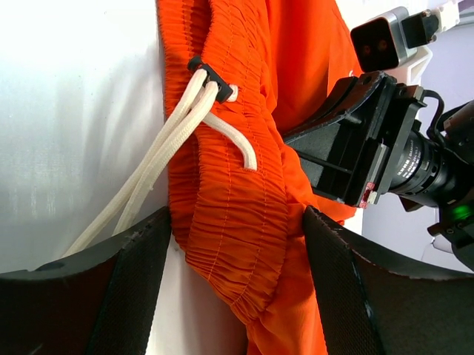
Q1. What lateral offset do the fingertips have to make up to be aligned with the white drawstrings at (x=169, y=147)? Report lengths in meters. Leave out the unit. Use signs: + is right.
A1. -0.024

